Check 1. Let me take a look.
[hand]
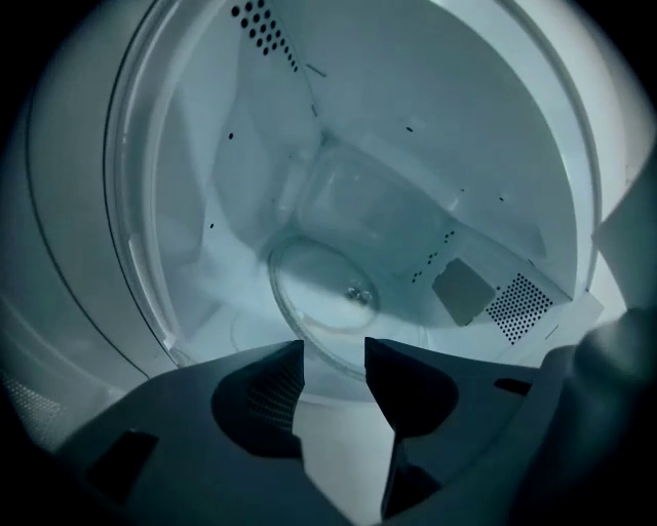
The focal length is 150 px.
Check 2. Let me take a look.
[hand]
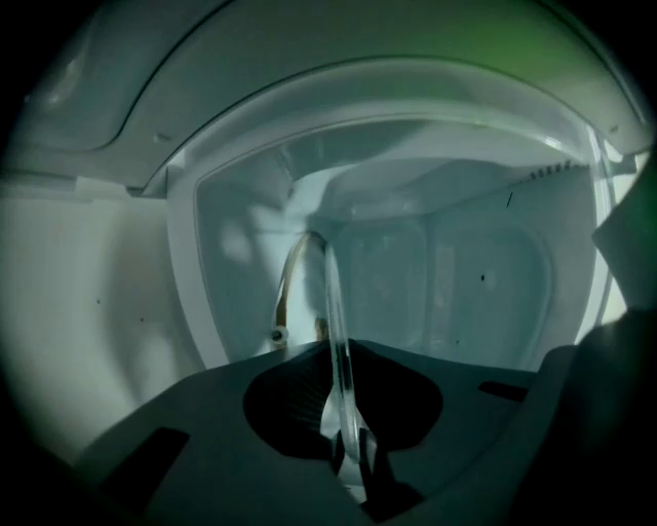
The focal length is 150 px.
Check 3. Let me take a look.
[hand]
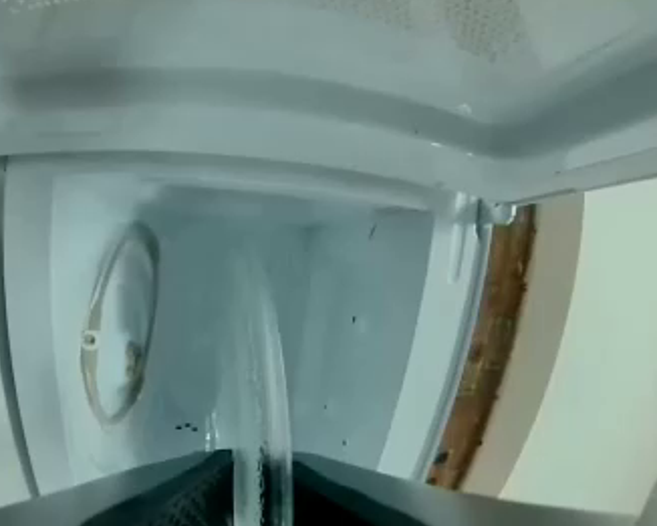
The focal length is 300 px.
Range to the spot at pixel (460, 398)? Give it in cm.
60.6 cm
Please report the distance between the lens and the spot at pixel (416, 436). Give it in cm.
14.7 cm
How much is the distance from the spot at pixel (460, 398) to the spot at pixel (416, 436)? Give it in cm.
54.7 cm
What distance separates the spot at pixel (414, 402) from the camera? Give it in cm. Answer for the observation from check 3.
14.4 cm
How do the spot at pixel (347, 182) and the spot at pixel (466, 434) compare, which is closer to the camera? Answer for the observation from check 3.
The spot at pixel (347, 182)
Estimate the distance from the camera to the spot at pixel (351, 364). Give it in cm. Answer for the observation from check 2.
8.8 cm
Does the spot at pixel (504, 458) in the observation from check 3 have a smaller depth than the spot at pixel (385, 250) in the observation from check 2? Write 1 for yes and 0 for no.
0
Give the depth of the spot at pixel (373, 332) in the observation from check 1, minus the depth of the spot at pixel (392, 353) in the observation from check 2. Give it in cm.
12.2 cm
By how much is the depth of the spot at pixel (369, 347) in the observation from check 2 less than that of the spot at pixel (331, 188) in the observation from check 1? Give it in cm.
14.9 cm
